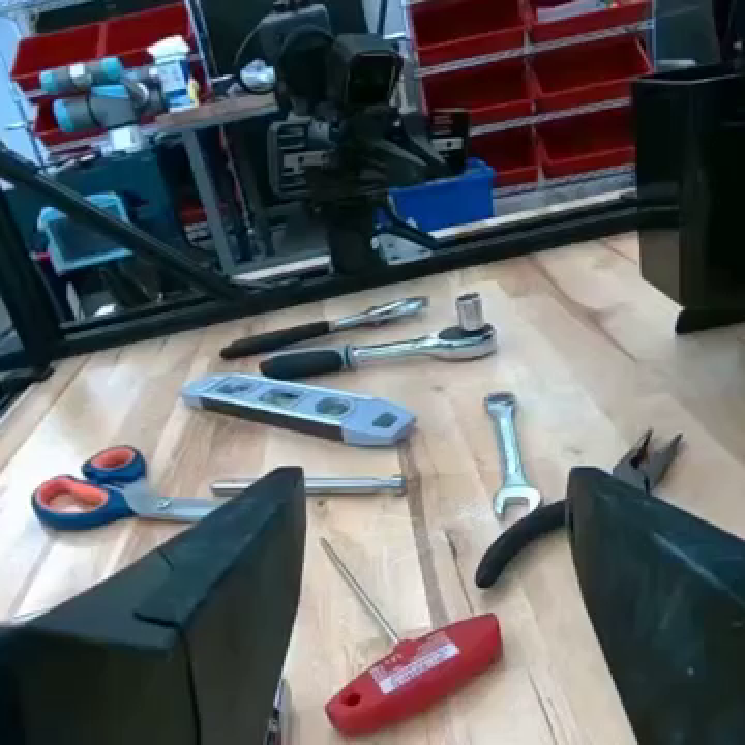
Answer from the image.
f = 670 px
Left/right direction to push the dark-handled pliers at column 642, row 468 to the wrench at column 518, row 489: left.
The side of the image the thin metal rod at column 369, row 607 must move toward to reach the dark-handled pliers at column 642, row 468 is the right.
